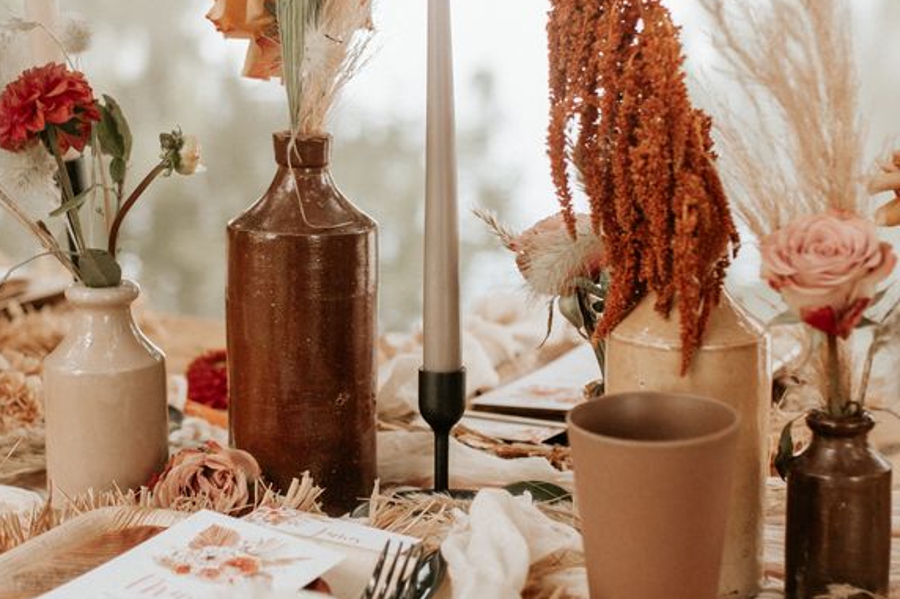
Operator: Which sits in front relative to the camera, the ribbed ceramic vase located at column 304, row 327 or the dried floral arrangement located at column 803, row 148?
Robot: the dried floral arrangement
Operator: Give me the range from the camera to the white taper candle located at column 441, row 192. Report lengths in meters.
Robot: approximately 1.21 meters
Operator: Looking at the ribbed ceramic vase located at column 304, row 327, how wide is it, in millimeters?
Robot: approximately 84 millimeters
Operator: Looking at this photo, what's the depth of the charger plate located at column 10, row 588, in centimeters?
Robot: approximately 107 centimeters
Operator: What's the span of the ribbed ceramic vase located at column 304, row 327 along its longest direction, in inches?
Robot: approximately 9 inches
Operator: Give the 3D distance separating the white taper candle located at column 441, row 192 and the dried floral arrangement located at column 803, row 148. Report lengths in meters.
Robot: approximately 0.24 meters
